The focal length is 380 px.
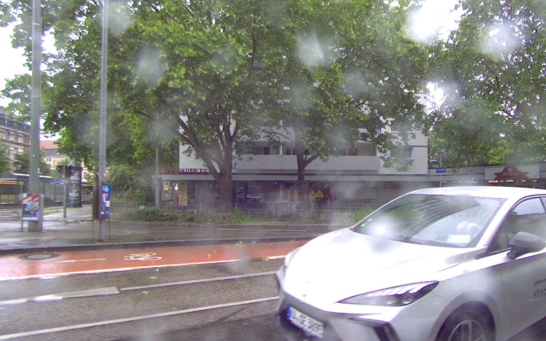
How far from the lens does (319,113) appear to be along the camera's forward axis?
2228 cm

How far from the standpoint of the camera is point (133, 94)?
15803 millimetres

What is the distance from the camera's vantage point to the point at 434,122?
27846mm

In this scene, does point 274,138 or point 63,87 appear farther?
point 274,138

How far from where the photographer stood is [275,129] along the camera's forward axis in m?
39.0

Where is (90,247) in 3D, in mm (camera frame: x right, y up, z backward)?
(-4484, -1818, -9400)

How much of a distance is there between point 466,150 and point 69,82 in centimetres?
3027

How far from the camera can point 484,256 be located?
2956 millimetres

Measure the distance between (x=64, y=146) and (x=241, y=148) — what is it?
25773 millimetres

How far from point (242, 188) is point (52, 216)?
24112 mm

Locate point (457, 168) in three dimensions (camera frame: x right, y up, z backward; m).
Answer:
(18.67, 0.18, -38.07)

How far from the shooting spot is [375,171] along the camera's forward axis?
40220 mm

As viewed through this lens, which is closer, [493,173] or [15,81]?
[15,81]

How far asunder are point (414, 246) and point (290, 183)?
36346 mm

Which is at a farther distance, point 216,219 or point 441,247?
point 216,219

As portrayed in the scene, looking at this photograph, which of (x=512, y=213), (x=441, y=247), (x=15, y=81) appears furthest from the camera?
(x=15, y=81)

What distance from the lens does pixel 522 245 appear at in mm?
3063

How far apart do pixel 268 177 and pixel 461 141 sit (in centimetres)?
1741

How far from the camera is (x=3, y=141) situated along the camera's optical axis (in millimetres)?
70759

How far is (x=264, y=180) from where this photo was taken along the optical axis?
1782 inches

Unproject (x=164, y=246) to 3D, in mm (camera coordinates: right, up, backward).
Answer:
(-2882, -1956, -10086)

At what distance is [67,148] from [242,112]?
3998 centimetres

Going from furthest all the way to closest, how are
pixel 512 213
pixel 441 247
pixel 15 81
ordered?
pixel 15 81 → pixel 512 213 → pixel 441 247
